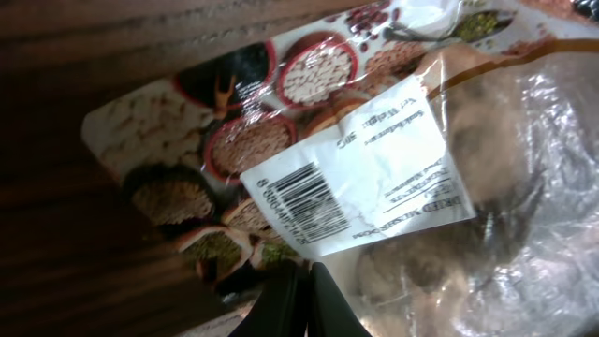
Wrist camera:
Q1. Calculate the distance from the surface at x=49, y=274 to the surface at x=251, y=295.
A1. Approximately 5.0 centimetres

Q2. Next, the distance between the surface at x=260, y=130 and the surface at x=182, y=162.
A2. Approximately 2.1 centimetres

Q3. The surface at x=168, y=198 is how far from the surface at x=67, y=257?
A3. Approximately 2.4 centimetres

Q4. What's the camera depth reading for the surface at x=67, y=257?
A4. Approximately 6.8 centimetres

Q5. What depth does the camera see the surface at x=260, y=130 at?
A5. Approximately 7.8 centimetres

Q6. What's the depth to the surface at x=251, y=295?
A6. Approximately 9.2 centimetres

Q7. How far does the surface at x=168, y=198 lie from the point of view of this shot?
A7. Approximately 7.5 centimetres

